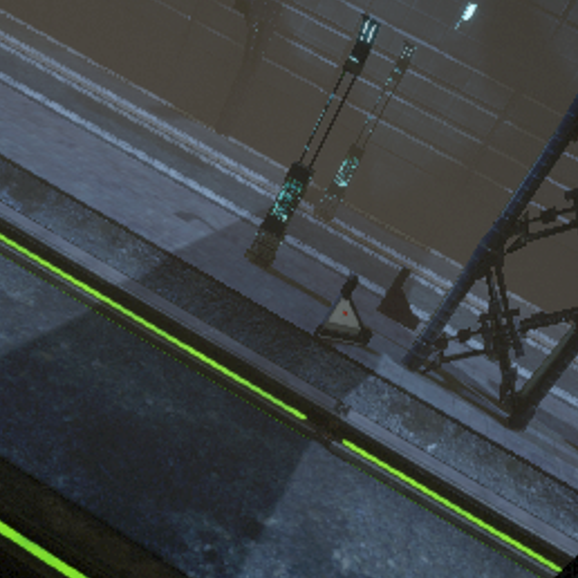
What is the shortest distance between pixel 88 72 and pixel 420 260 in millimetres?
14238

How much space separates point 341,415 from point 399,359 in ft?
11.5

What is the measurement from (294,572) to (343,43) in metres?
22.4

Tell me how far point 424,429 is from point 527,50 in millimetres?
16991

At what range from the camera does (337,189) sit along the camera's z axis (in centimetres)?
2463

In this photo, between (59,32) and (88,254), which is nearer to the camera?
(88,254)

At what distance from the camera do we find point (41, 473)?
933cm

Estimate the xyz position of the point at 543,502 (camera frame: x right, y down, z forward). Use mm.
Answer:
(5171, 4430, 14732)

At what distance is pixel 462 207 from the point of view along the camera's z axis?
28.7m

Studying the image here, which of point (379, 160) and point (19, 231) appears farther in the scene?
point (379, 160)

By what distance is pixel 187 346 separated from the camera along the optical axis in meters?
14.2

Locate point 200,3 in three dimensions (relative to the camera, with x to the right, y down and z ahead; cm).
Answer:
(-350, -1048, 2925)

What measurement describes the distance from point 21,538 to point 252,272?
1016cm

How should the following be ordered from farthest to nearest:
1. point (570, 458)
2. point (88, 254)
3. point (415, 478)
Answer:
1. point (570, 458)
2. point (88, 254)
3. point (415, 478)

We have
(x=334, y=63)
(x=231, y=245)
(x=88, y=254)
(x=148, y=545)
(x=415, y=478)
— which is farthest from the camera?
(x=334, y=63)

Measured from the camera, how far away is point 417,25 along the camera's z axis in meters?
27.8

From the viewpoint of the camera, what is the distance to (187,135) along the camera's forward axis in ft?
87.5

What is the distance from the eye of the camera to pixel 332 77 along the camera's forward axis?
94.2ft

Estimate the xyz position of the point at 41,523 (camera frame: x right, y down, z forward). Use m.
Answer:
(-2.80, 2.64, 7.56)

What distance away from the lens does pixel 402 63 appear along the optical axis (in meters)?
23.5

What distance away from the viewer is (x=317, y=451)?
13.4 metres

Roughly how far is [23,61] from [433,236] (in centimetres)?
1606

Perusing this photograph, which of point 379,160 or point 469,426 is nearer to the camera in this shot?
point 469,426
